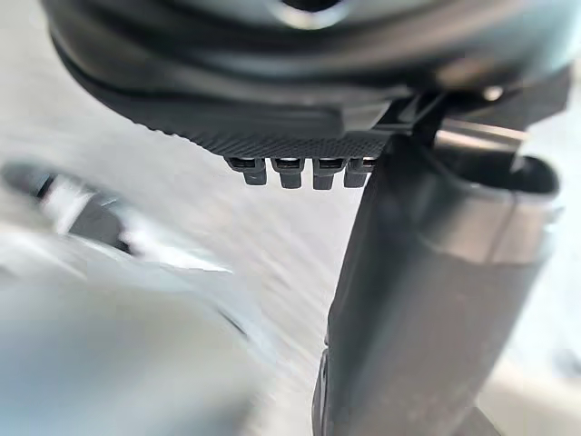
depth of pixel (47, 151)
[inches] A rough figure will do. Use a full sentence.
In this image, the depth of pixel (47, 151) is roughly 19 inches.
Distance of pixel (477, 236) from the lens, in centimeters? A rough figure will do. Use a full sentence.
The camera is separated from pixel (477, 236) by 4 centimeters.
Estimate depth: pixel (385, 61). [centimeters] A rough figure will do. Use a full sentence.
The range from the camera to pixel (385, 61) is 4 centimeters.
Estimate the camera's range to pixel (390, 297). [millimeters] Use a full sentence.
Looking through the camera, pixel (390, 297) is about 52 millimeters away.
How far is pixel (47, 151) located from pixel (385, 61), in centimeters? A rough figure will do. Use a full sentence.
Pixel (47, 151) and pixel (385, 61) are 64 centimeters apart.
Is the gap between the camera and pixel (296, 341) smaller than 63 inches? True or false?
True.
